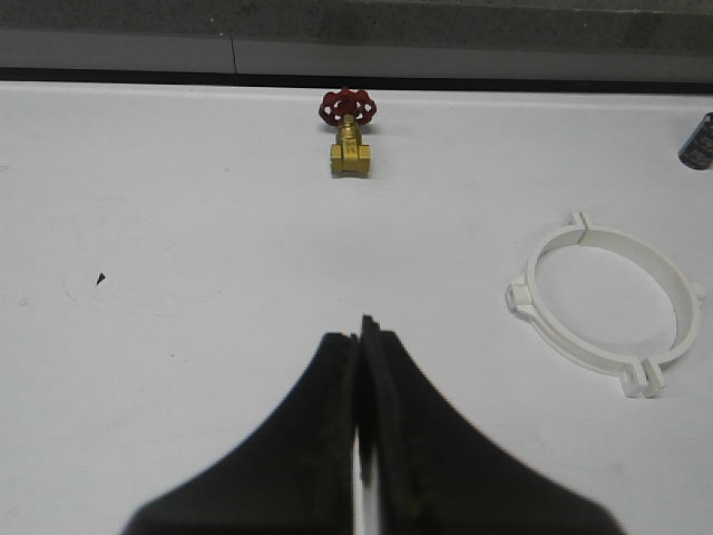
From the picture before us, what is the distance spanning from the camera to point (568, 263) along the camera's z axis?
17.22 inches

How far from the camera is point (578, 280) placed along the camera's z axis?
1.405 feet

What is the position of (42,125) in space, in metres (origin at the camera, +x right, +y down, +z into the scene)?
(-0.282, -0.105, 0.493)

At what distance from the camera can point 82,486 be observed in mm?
316

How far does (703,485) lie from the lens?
33.7 centimetres

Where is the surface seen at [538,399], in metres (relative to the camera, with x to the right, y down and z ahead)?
(0.120, 0.104, 0.365)

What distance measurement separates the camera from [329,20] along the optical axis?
492 mm

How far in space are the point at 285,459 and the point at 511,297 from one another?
1.174 feet

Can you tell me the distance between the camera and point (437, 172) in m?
0.490

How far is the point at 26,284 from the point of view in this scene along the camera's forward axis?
1.290 feet

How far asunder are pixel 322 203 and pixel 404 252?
8.3cm

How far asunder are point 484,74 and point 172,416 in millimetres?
433

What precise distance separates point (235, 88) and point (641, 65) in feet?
1.348

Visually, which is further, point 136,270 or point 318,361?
point 136,270

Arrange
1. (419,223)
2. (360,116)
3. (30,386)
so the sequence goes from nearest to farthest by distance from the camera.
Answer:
1. (30,386)
2. (419,223)
3. (360,116)

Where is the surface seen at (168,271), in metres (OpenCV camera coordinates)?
(-0.140, 0.021, 0.408)

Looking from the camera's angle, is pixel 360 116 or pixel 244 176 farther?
pixel 360 116

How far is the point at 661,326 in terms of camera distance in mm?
407

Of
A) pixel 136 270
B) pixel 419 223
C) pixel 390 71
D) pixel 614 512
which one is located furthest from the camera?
pixel 390 71

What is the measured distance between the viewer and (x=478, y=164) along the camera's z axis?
1.638 ft

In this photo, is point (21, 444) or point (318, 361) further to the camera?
point (21, 444)

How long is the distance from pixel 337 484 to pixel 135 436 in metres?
0.314

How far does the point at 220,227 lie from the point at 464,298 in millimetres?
199
